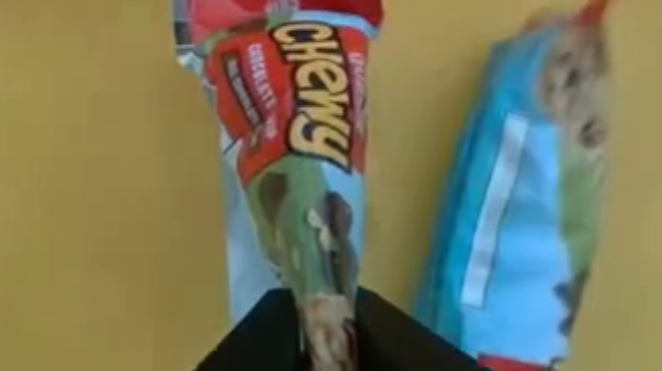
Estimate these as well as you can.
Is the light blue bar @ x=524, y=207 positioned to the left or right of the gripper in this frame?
Right

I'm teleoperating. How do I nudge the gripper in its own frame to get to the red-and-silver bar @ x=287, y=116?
Left: 0.5 centimetres, up: 3.2 centimetres, forward: 0.5 centimetres

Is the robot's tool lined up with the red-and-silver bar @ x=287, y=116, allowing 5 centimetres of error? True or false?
True

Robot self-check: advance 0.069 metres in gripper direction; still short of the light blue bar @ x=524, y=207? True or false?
False

